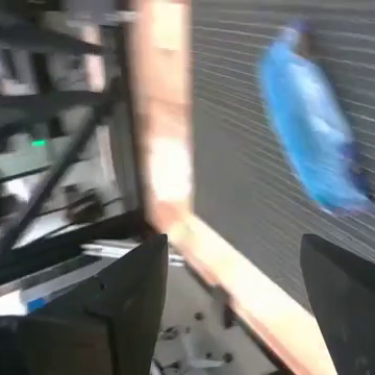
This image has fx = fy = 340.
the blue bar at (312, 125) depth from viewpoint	19.9 cm.
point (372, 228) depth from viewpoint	20.7 cm.
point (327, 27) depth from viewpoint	19.6 cm.
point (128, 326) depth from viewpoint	6.8 cm.
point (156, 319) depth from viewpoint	9.0 cm.
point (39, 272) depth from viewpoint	49.4 cm.
